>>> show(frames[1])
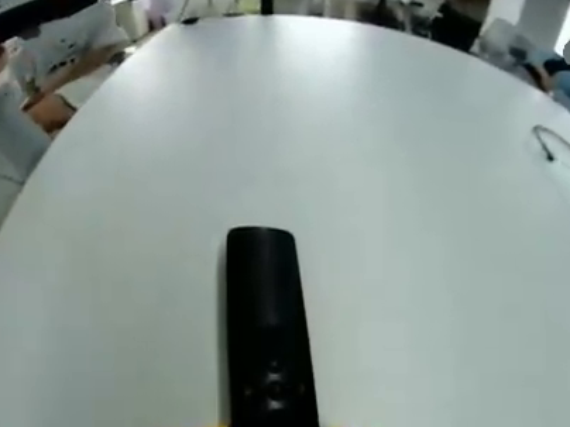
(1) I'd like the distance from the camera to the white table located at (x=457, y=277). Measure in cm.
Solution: approx. 16.0 cm
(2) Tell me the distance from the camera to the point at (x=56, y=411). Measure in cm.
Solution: approx. 9.5 cm
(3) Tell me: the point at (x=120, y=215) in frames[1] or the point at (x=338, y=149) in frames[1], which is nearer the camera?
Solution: the point at (x=120, y=215) in frames[1]
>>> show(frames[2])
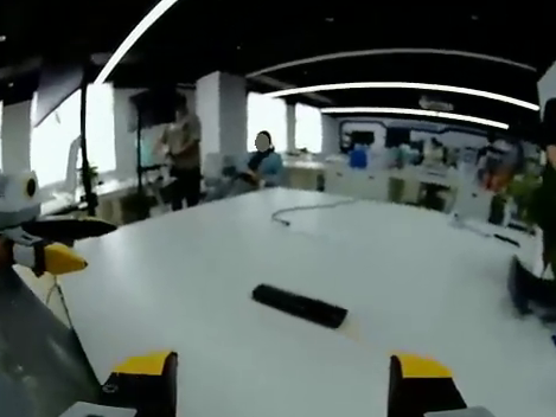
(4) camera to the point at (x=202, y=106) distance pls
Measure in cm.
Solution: approx. 388.6 cm
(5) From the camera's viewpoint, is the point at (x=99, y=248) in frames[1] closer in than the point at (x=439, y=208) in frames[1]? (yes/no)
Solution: yes
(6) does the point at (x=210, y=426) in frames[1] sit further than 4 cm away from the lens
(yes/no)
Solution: yes
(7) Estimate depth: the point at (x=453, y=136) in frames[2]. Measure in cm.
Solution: approx. 395.8 cm
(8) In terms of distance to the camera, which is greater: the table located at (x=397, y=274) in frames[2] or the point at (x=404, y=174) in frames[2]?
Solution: the point at (x=404, y=174) in frames[2]
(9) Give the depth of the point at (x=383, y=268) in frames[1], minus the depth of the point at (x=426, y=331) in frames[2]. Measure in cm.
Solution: -11.1 cm
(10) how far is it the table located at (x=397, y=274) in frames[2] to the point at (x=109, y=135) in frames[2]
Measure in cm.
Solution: approx. 390.5 cm
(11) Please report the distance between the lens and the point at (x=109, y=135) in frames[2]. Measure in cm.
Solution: approx. 296.8 cm
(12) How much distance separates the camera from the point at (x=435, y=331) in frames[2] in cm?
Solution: approx. 26.8 cm
